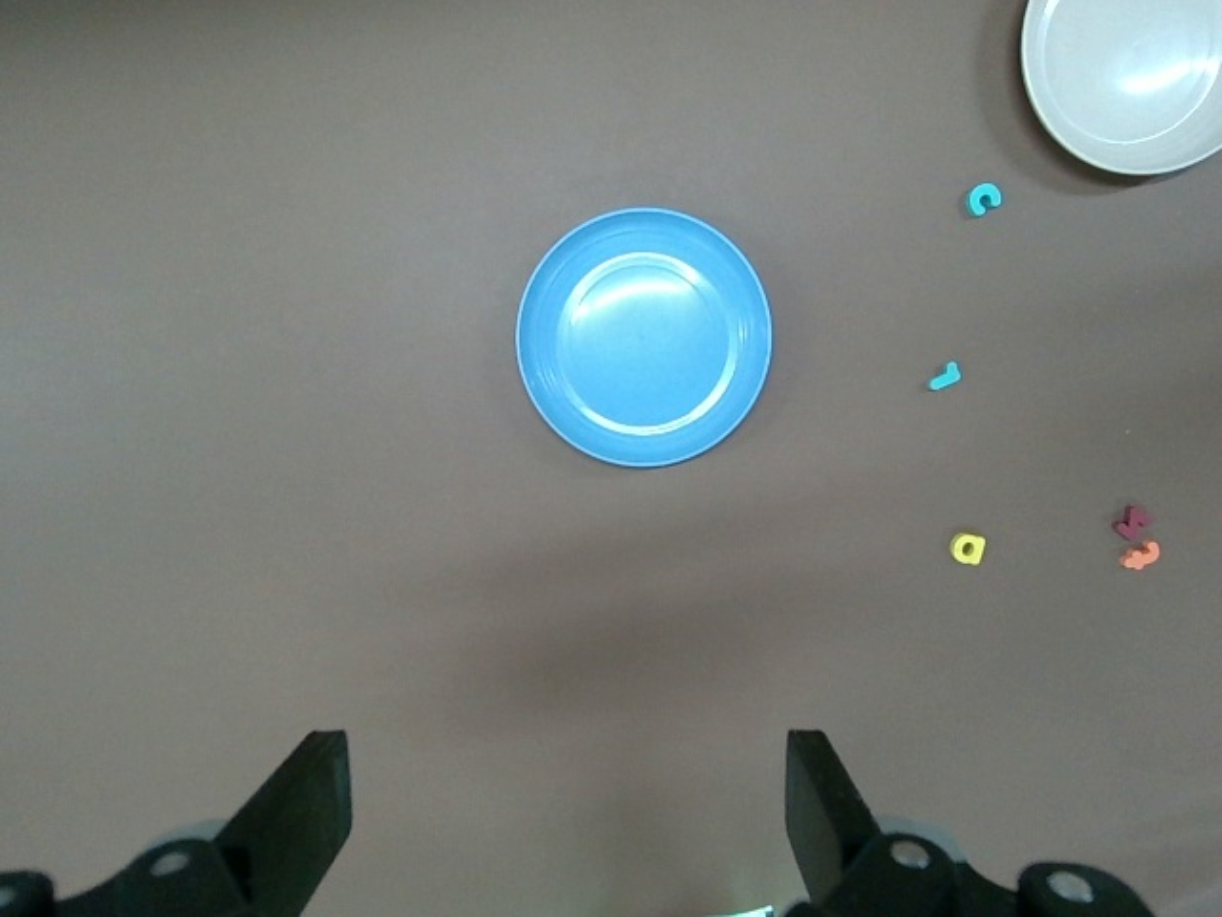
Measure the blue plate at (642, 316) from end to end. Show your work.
Real size ≈ 19.7 cm
Endpoints: (644, 209), (644, 465)
Size in pixels = 465 − 209 = 256 px
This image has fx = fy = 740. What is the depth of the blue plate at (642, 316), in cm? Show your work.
Depth = focal length × real size / size in pixels = 740 × 19.7 / 256 = 56.9 cm
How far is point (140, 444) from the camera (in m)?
0.601
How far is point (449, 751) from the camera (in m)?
0.644
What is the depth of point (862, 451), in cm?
61.0
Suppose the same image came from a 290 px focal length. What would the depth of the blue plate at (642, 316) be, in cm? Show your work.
Depth = focal length × real size / size in pixels = 290 × 19.7 / 256 = 22.3 cm
